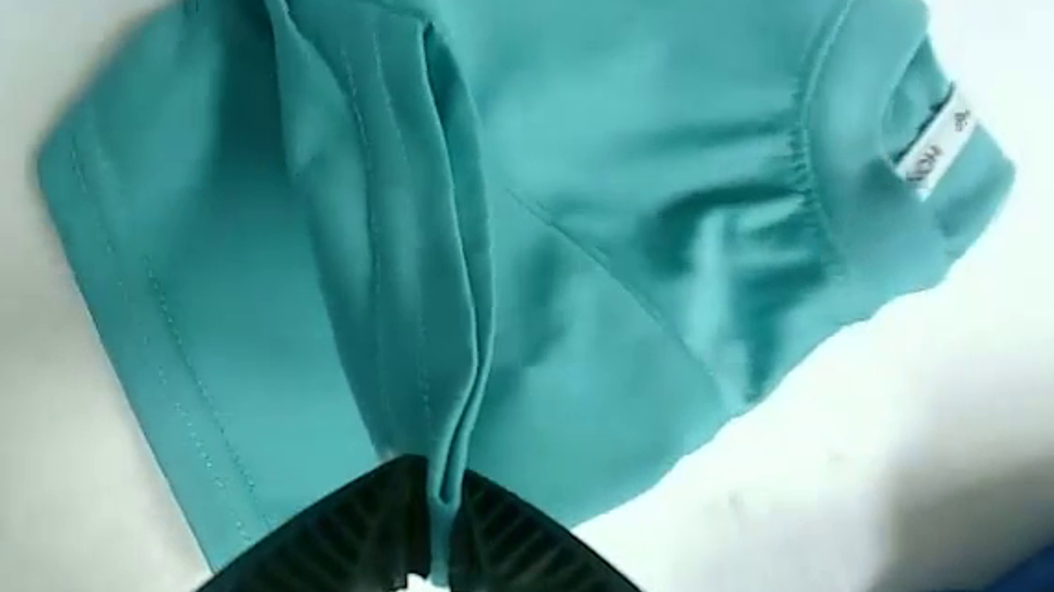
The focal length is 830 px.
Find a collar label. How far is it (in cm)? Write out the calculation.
Location: (934, 134)
Opposite edges: (908, 183), (967, 103)
Apparent size = √((967 − 908)² + (183 − 103)²) = 99 px
Real size ≈ 2.4 cm
Distance from the camera = focal length × real size / apparent size = 830 × 2.4 / 99 = 20.1 cm
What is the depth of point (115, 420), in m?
0.18
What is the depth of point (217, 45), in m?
0.18
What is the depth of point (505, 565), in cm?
10.7
